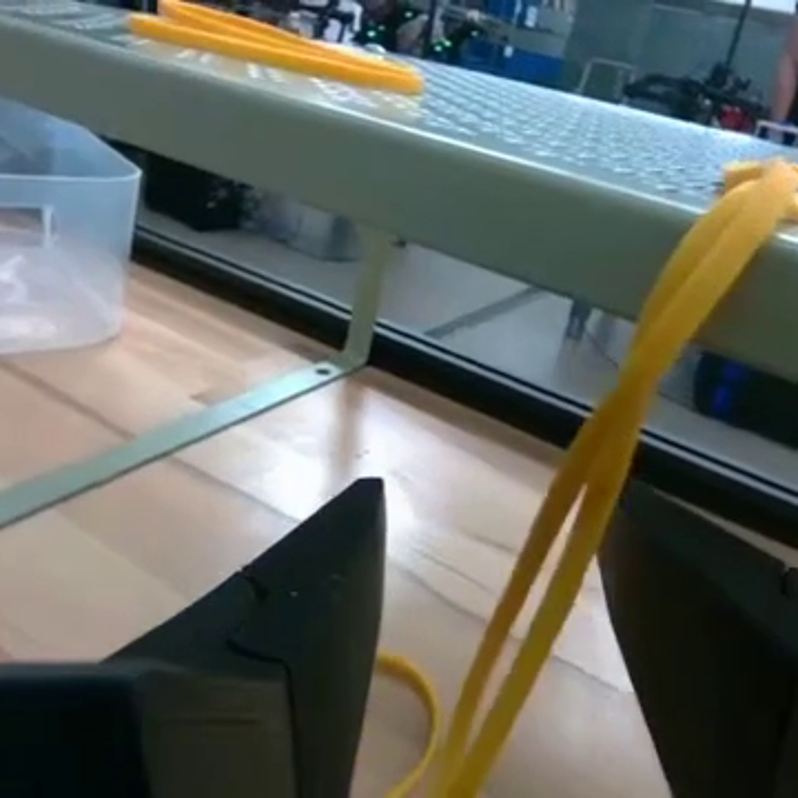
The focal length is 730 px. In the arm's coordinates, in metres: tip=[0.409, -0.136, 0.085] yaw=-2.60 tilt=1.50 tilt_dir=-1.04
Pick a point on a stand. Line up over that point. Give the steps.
Stand: at (397, 154)
Where the gripper would land: below the picture
Gap right in the picture ≈ -0.023 m
Gap up in the picture ≈ 0.003 m
Picture right, in the arm's axes = (cos(yaw), sin(yaw)) = (cos(-2.60), sin(-2.60)) = (-0.857, -0.516)
Picture up, in the arm's axes = (-sin(yaw), cos(yaw)) = (0.516, -0.857)
Move = gap right · picture right + gap up · picture up = -0.023 · (-0.857, -0.516) + 0.003 · (0.516, -0.857) = (0.021, 0.009) m
New position = tip + move = (0.409, -0.136) + (0.021, 0.009) = (0.430, -0.127) m
Distance to move = √(0.021² + 0.009²) = 0.023 m
Already lined up (within 0.02 m)? 0.023 ≥ 0.02, so no
